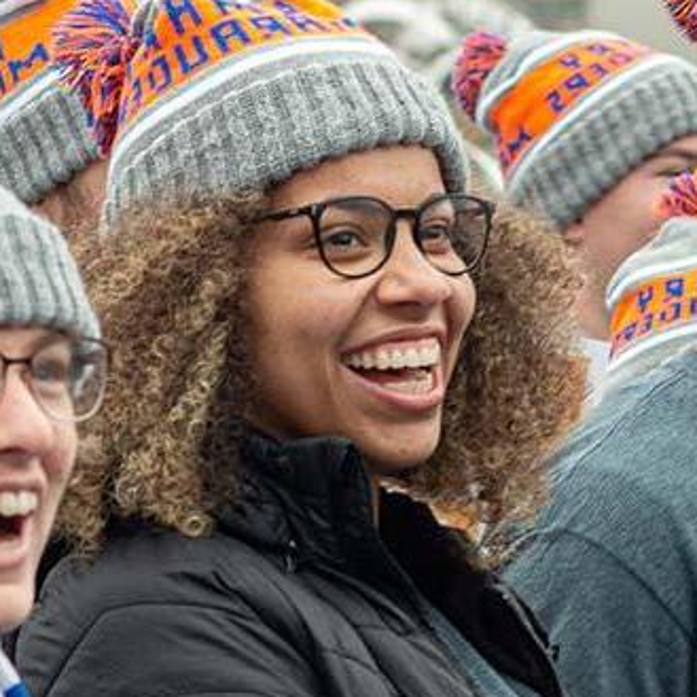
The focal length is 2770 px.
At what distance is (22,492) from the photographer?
2.55 meters

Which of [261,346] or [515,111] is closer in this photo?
[261,346]

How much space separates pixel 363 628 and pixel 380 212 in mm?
501

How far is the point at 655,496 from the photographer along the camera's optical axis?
364 cm

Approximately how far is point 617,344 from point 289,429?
2.07 m

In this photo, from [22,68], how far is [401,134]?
1793 millimetres

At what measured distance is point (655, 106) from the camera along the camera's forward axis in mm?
6292

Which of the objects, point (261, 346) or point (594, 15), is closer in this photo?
point (261, 346)

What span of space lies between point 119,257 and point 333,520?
15.8 inches

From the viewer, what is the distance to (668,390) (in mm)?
3880

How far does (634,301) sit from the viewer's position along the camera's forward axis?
5.12 meters

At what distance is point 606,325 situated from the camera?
611cm

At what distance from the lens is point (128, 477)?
296 centimetres

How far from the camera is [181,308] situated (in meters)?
3.07

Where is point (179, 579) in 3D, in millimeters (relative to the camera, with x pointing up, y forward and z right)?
(-238, 2847, -175)

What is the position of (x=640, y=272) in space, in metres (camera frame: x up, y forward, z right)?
(0.14, 5.14, 0.54)

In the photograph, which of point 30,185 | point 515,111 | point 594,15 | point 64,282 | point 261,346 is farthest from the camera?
point 594,15

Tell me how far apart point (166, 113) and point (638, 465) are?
85 centimetres

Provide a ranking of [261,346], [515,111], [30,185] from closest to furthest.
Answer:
[261,346] → [30,185] → [515,111]

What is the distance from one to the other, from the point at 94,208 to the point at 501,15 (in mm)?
14107

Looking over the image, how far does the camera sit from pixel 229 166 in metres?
3.17

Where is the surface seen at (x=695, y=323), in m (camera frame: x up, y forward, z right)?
(0.05, 4.94, 0.62)

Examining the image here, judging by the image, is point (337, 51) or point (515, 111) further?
point (515, 111)
